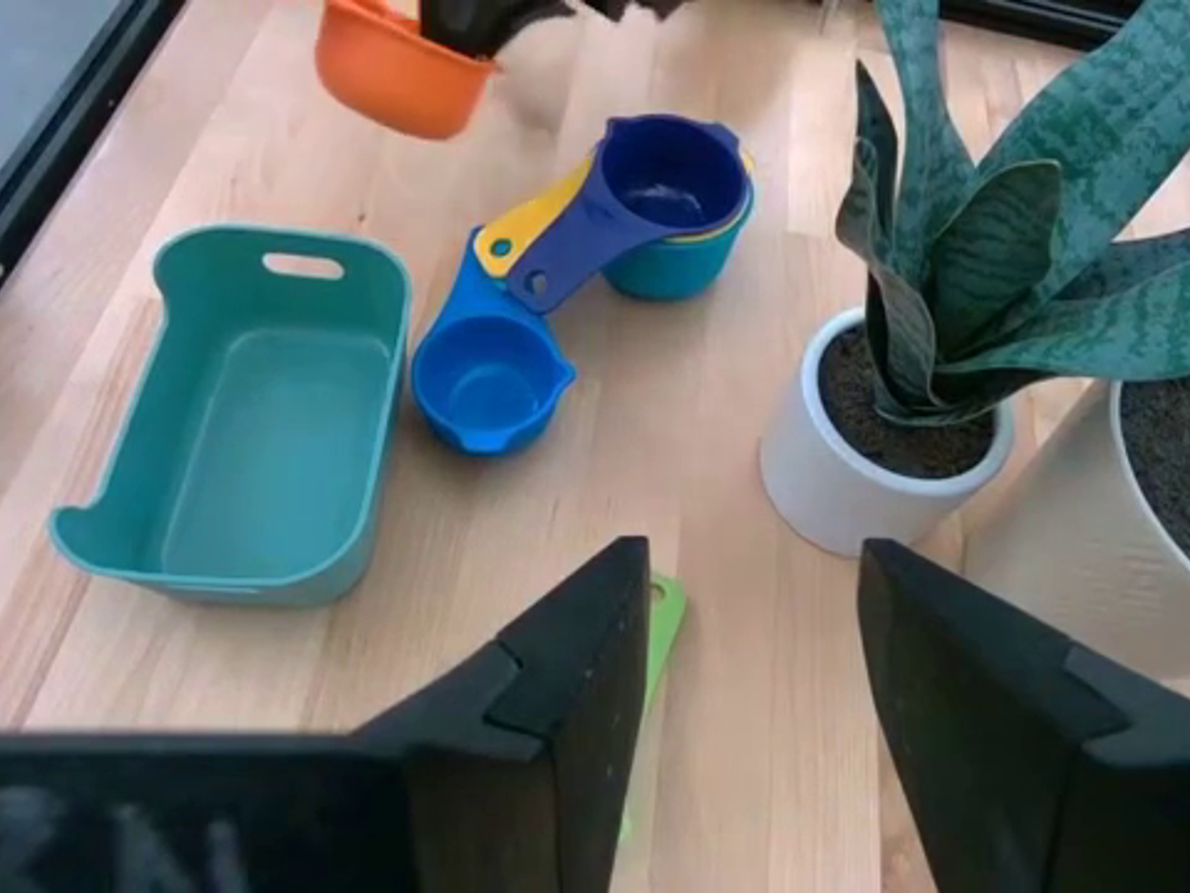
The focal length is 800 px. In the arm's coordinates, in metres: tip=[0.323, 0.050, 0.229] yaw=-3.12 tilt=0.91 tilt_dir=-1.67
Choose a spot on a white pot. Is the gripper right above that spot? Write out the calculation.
White pot: pixel (1072, 554)
Spot straight below the gripper: (612, 802)
Error right in the image ≈ 0.162 m
Error up in the image ≈ 0.078 m
Image right, in the arm's axes = (cos(yaw), sin(yaw)) = (cos(-3.12), sin(-3.12)) = (-1.000, -0.022)
Image up, in the arm's axes = (-sin(yaw), cos(yaw)) = (0.022, -1.000)
Move = error right * image right + error up * image up = 0.162 * (-1.000, -0.022) + 0.078 * (0.022, -1.000) = (-0.160, -0.082) m
Target = tip + move = (0.323, 0.050) + (-0.160, -0.082) = (0.163, -0.032) m
Length of the move = sqrt((-0.160)^2 + (-0.082)^2) = 0.180 m
Lined up (within 0.02 m)? 0.180 >= 0.02, so no
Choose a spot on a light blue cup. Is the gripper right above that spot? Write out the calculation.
Light blue cup: pixel (670, 269)
Spot straight below the gripper: (612, 802)
Error right in the image ≈ 0.015 m
Error up in the image ≈ 0.242 m
Image right, in the arm's axes = (cos(yaw), sin(yaw)) = (cos(-3.12), sin(-3.12)) = (-1.000, -0.022)
Image up, in the arm's axes = (-sin(yaw), cos(yaw)) = (0.022, -1.000)
Move = error right * image right + error up * image up = 0.015 * (-1.000, -0.022) + 0.242 * (0.022, -1.000) = (-0.010, -0.242) m
Target = tip + move = (0.323, 0.050) + (-0.010, -0.242) = (0.313, -0.192) m
Length of the move = sqrt((-0.010)^2 + (-0.242)^2) = 0.242 m
Lined up (within 0.02 m)? 0.242 >= 0.02, so no
